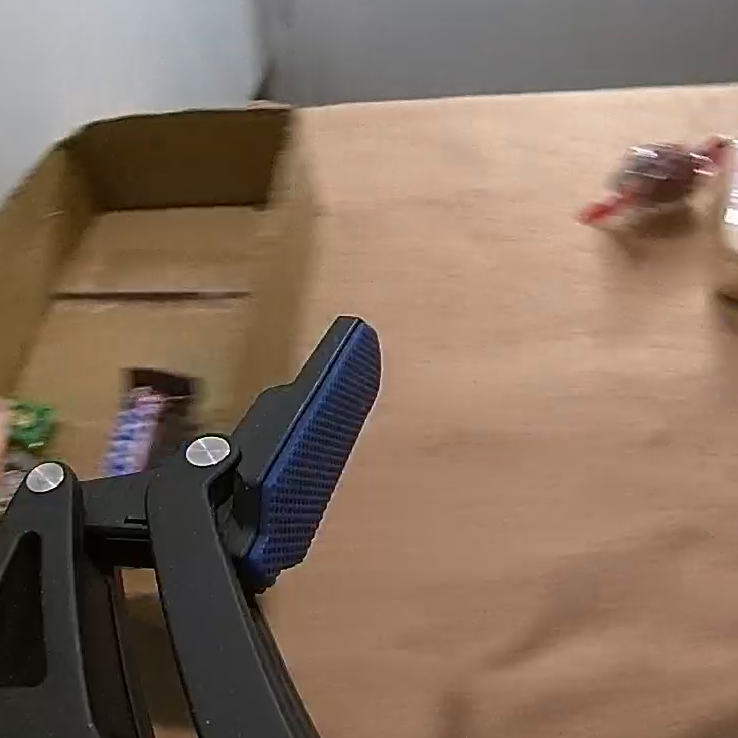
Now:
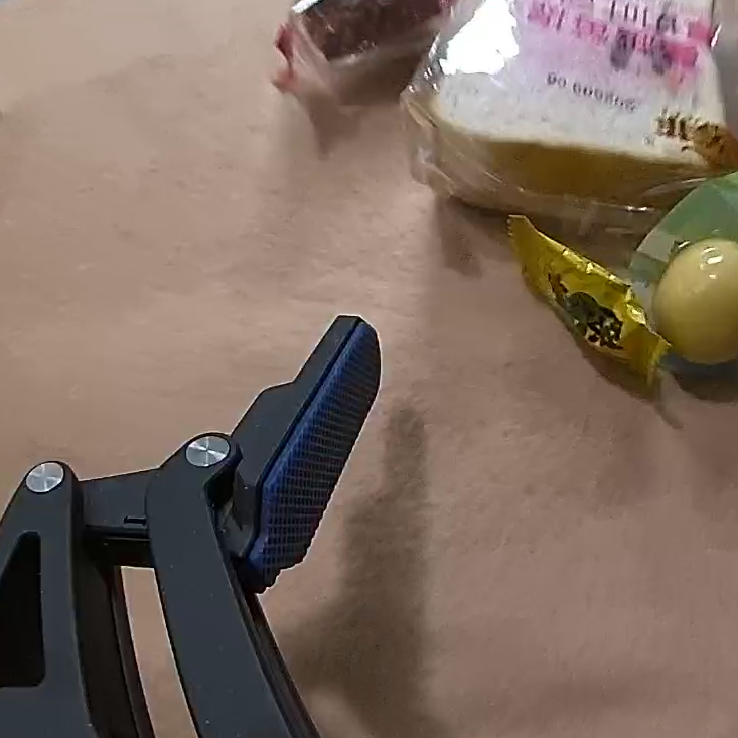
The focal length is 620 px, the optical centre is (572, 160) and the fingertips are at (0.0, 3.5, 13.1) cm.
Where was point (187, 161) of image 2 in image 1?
[532, 264]
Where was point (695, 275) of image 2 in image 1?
out of view
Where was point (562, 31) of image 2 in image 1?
out of view
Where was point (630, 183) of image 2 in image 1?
out of view
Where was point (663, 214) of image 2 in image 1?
out of view
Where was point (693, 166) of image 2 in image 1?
out of view
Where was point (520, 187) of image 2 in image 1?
out of view
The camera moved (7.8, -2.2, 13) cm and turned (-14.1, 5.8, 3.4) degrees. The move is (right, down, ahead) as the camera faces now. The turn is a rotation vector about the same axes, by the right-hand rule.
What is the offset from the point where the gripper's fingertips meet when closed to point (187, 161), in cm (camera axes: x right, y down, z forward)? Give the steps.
Same point in image 1: (532, 264)
Lens distortion: too large to triangulate
Depth by eye ≈ 17.5 cm
Right of the camera ≈ -12.6 cm
Down from the camera ≈ 0.0 cm
From the fingertips = (right, down, depth) − fingertips = (-12.6, 0.0, 17.5) − (0.0, 3.5, 13.1) = (-12.6, -3.5, 4.4) cm
Between the fingers? no
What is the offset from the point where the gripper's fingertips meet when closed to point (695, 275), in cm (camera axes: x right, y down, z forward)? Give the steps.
Same point in image 1: out of view, so can't triangulate
Depth by eye ≈ 13.1 cm
Right of the camera = (x − centre x) × depth / focal length = (695 − 572) × 13.1 / 620 = 2.6 cm
Down from the camera = (y − centre y) × depth / focal length = (275 − 160) × 13.1 / 620 = 2.4 cm
From the fingertips = (right, down, depth) − fingertips = (2.6, 2.4, 13.1) − (0.0, 3.5, 13.1) = (2.6, -1.1, 0.0) cm
Between the fingers? maybe
